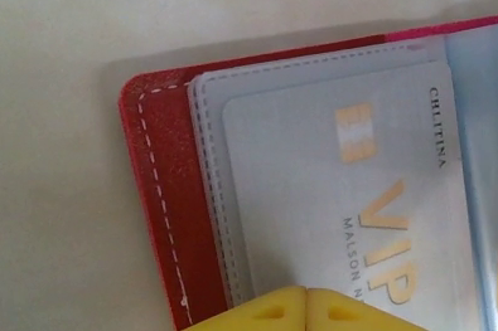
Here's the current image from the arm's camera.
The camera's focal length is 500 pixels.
The left/right displacement of the red card holder at (154, 101) relative to the tool tip is 2.6cm left.
Aiming the tool tip at the pale credit card at (348, 174) without moving forward requires 0.9cm right and 2.0cm up.
Along the tool axis, the red card holder at (154, 101) sits beyond the tool tip by 0.8cm.
For pointing at the red card holder at (154, 101), the required shift in the wrist image is up.
The remaining forward travel before the fingers are even with the pale credit card at (348, 174) is 1.8cm.
